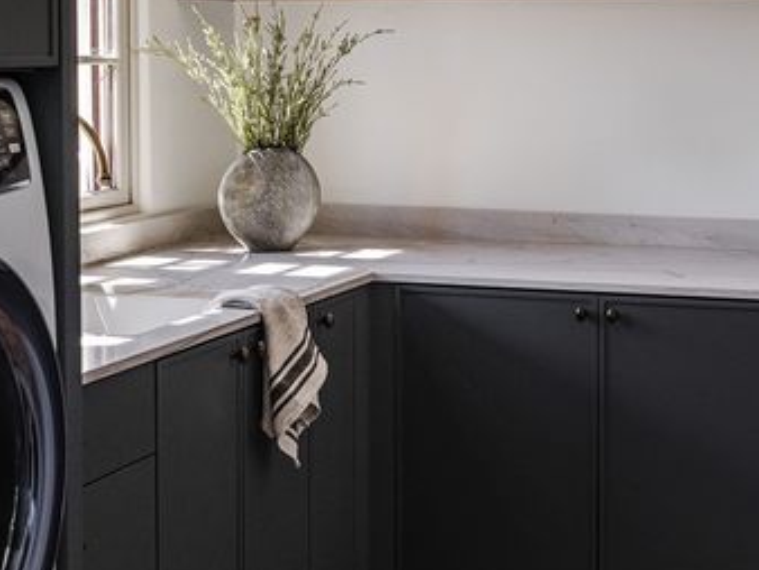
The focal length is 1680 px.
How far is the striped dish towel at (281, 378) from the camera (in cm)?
316.2
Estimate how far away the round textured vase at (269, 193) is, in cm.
389.8
